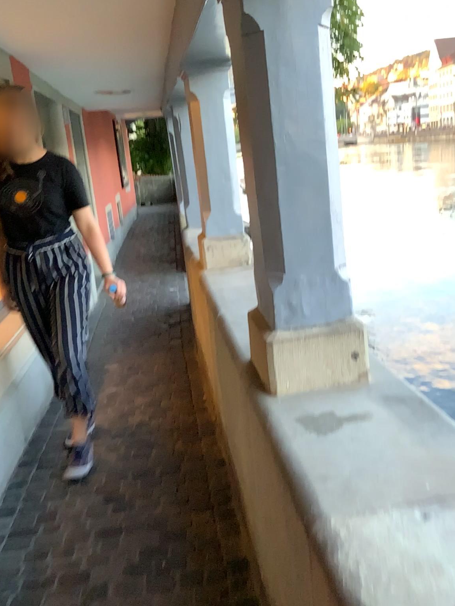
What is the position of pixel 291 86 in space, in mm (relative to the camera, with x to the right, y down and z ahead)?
(160, -543, 1575)

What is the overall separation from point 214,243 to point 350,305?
6.06 feet

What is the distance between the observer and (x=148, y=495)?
8.78 ft

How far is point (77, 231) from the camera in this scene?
9.72ft

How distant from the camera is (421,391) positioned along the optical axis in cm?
167

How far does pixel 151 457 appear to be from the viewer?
3.03 m

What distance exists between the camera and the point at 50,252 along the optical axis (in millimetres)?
2859

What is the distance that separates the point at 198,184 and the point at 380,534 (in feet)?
9.32

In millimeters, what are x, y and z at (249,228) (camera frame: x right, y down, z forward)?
(64, -213, 1807)

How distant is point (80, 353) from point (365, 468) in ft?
6.13

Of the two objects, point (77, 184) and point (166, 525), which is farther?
point (77, 184)

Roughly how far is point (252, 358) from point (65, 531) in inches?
43.1

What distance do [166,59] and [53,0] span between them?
5.29ft

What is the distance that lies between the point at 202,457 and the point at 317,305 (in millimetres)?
1519

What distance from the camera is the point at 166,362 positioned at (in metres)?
4.39

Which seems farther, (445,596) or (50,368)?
(50,368)

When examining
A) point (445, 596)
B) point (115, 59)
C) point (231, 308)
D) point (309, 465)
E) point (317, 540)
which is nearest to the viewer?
point (445, 596)

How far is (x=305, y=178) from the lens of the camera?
5.33ft

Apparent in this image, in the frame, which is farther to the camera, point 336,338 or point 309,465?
point 336,338

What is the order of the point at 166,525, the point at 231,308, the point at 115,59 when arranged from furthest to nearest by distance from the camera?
the point at 115,59 → the point at 231,308 → the point at 166,525

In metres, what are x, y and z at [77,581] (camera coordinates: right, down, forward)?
(-0.50, 0.93, 2.15)

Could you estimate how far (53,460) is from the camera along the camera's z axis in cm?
305

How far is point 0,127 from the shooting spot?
2.78 meters
